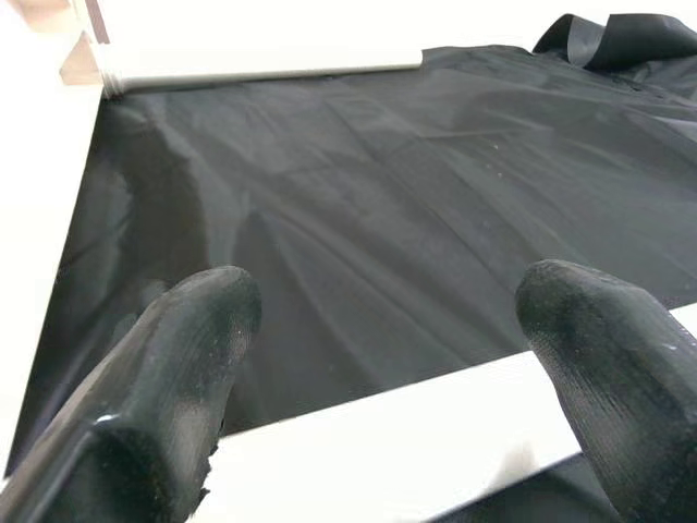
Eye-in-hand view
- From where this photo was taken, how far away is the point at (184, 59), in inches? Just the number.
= 16.5
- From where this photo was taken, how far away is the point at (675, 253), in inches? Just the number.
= 11.0
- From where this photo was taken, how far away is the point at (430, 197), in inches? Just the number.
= 12.2
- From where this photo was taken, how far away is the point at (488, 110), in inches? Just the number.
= 17.5
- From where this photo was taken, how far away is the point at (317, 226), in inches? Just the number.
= 10.8
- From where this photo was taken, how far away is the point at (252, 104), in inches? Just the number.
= 16.1
